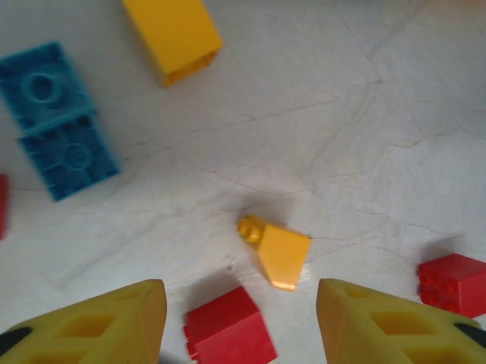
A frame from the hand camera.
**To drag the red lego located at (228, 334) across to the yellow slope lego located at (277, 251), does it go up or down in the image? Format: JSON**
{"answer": "up"}

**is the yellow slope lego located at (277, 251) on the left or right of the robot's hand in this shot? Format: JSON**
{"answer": "right"}

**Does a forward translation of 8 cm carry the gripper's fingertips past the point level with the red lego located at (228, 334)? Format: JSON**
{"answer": true}

